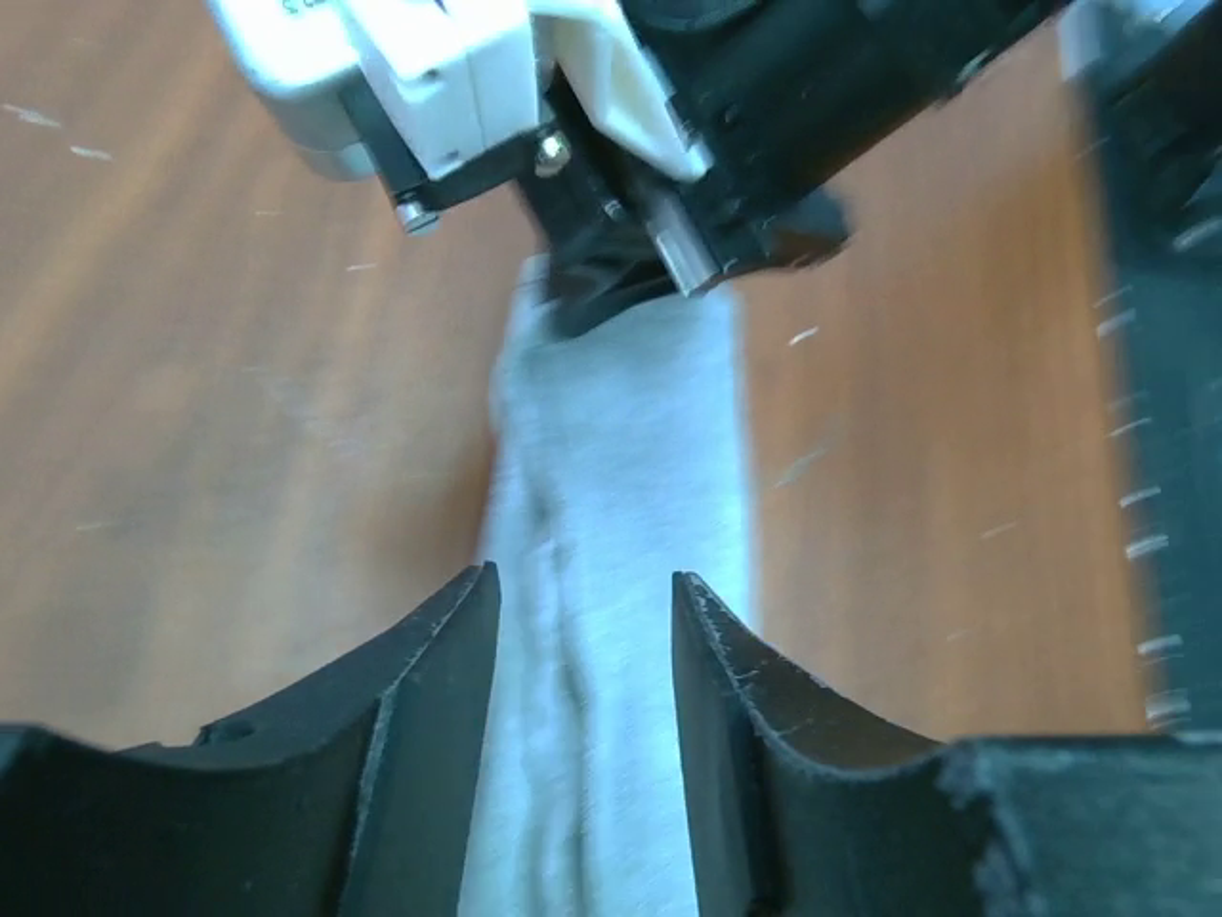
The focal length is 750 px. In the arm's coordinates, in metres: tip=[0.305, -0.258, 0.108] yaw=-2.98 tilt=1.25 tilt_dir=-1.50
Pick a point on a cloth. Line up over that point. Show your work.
Cloth: pixel (621, 491)
Going straight down, the gripper lands at: (519, 648)
Offset right in the image ≈ 0.030 m
Offset up in the image ≈ 0.052 m
Image right, in the arm's axes = (cos(yaw), sin(yaw)) = (cos(-2.98), sin(-2.98)) = (-0.987, -0.161)
Image up, in the arm's axes = (-sin(yaw), cos(yaw)) = (0.161, -0.987)
Move = offset right * image right + offset up * image up = 0.030 * (-0.987, -0.161) + 0.052 * (0.161, -0.987) = (-0.021, -0.056) m
Target = tip + move = (0.305, -0.258) + (-0.021, -0.056) = (0.284, -0.314) m
Distance to move = sqrt((-0.021)^2 + (-0.056)^2) = 0.060 m
Already lined up (within 0.02 m)? 0.060 >= 0.02, so no
